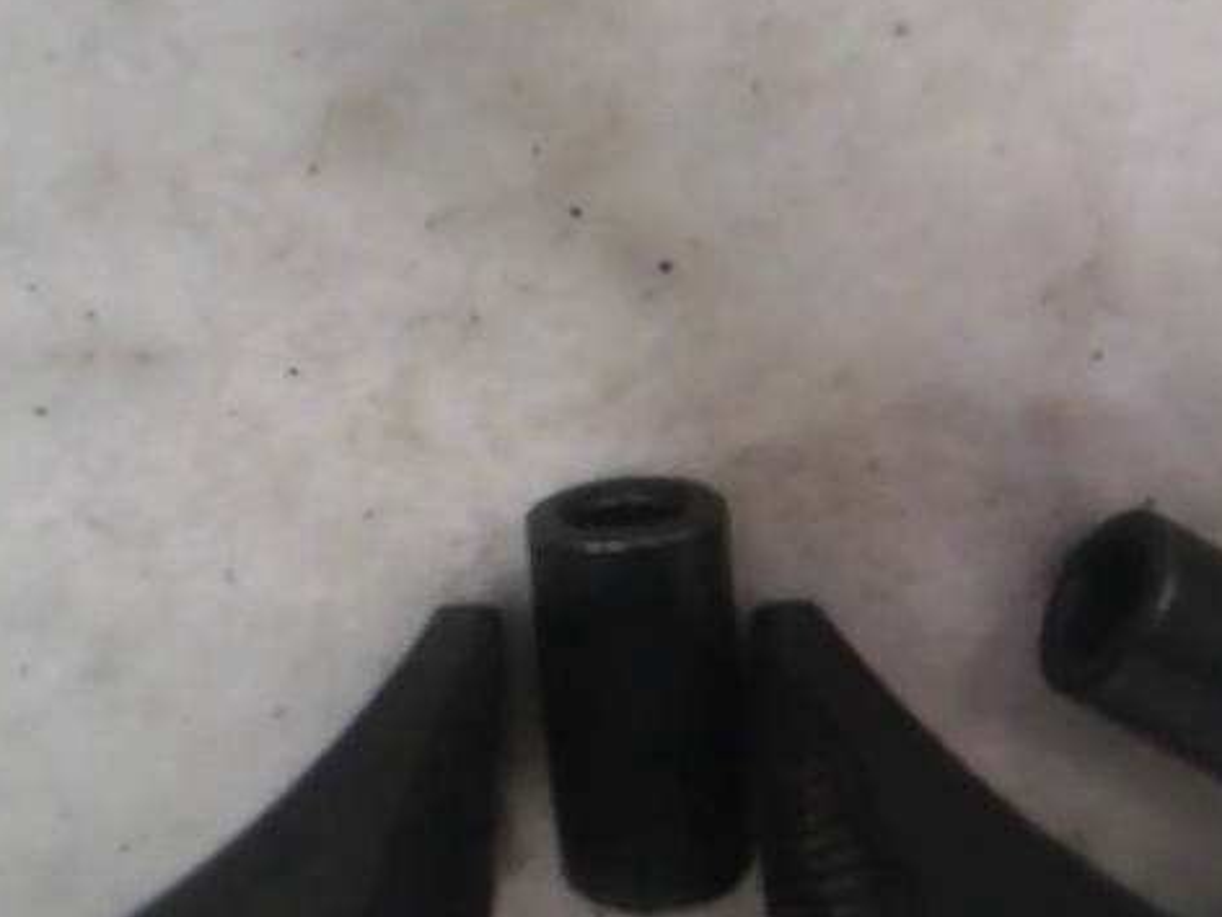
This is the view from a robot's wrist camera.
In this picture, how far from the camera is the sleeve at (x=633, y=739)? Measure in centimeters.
10.5
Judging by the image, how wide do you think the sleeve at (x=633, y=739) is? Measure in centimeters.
1.7
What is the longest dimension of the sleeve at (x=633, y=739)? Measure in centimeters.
3.7
